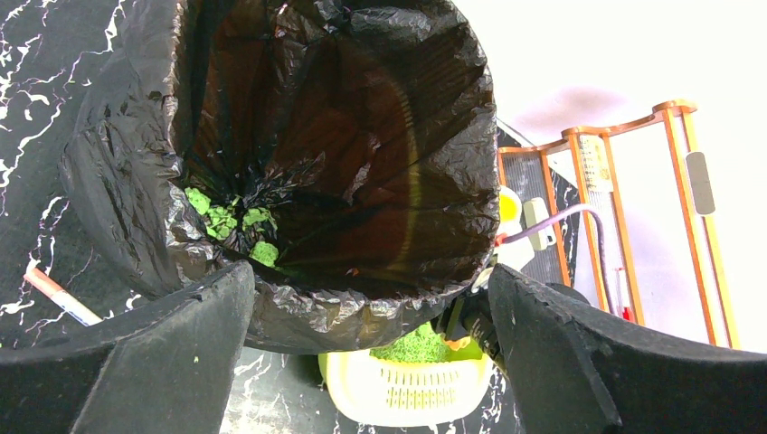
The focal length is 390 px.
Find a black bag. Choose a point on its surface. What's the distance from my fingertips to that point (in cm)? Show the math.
Where the fingertips would meet: pixel (370, 267), depth ≈ 14.9 cm
Black bag: pixel (305, 106), depth ≈ 42.4 cm
Ahead = object depth - fingertip depth = 42.4 - 14.9 = 27.5 cm
Right of the fingertips ≈ -7.5 cm
Down from the fingertips ≈ -14.2 cm
Distance = sqrt(ahead^2 + right^2 + down^2) = sqrt(27.5^2 + (-7.5)^2 + (-14.2)^2) = 31.8 cm
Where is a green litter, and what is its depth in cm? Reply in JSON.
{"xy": [421, 347], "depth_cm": 60.8}
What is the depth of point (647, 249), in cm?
84.3
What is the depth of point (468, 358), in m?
0.60
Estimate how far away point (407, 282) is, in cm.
29.8
